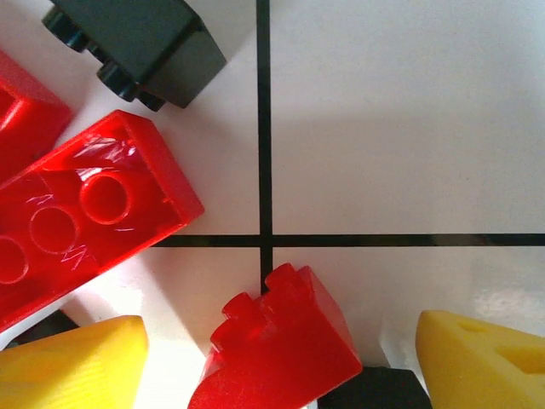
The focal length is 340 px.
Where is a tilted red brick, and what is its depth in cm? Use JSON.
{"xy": [281, 349], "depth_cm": 8.1}
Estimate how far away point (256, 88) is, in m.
0.098
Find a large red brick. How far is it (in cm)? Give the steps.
Position in the image: (77, 221)
Edges: (37, 160), (103, 271)
Span in the image = sqrt((103 - 37)^2 + (271 - 160)^2) = 129 px
Physical span ≈ 3.1 cm
Distance from the camera = focal length * physical span / span in the image = 340 * 3.1 / 129 = 8.2 cm
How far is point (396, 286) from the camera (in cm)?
10.5
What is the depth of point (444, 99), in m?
0.096
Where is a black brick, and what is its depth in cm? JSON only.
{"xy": [140, 43], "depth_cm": 7.0}
